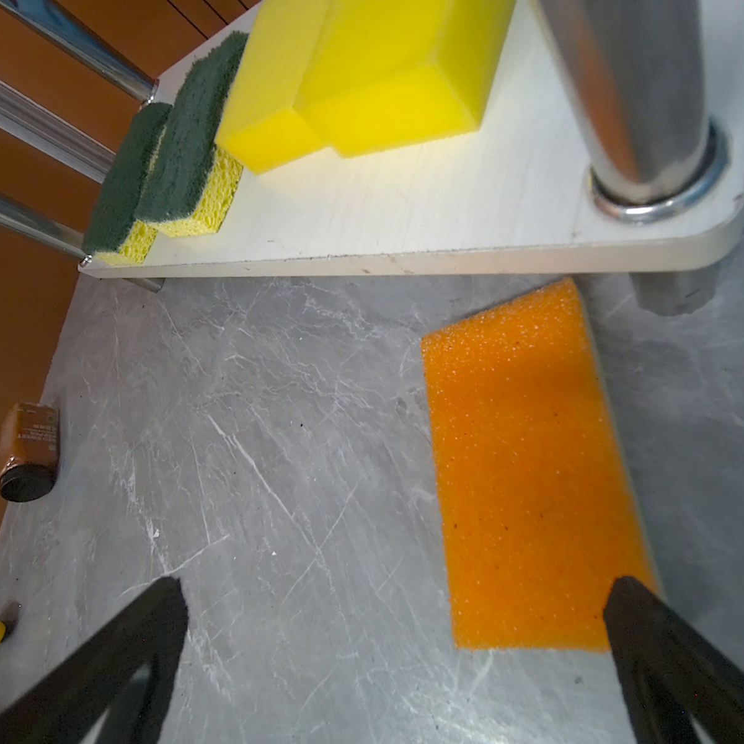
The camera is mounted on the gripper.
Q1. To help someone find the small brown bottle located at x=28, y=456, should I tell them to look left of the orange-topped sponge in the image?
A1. yes

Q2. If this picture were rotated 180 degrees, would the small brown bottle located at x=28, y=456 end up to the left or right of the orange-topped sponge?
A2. right

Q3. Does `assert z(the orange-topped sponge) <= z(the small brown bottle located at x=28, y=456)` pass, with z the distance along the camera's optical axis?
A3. yes

